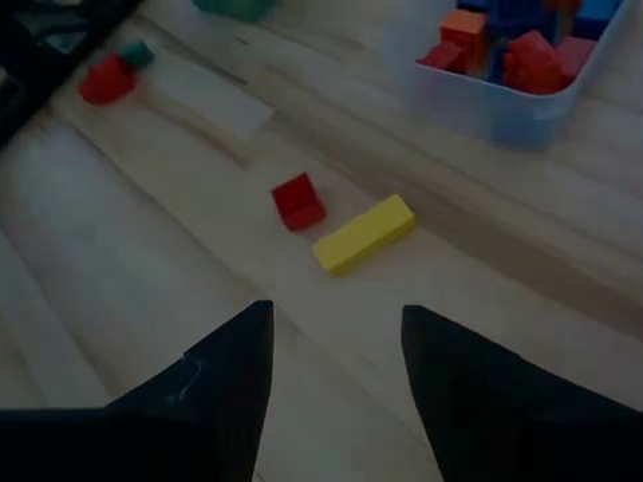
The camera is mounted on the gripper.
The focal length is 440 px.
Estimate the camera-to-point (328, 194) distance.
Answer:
Depth: 34.9 cm.
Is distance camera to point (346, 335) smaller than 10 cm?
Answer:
no
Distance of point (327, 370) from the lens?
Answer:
Around 29.3 cm.
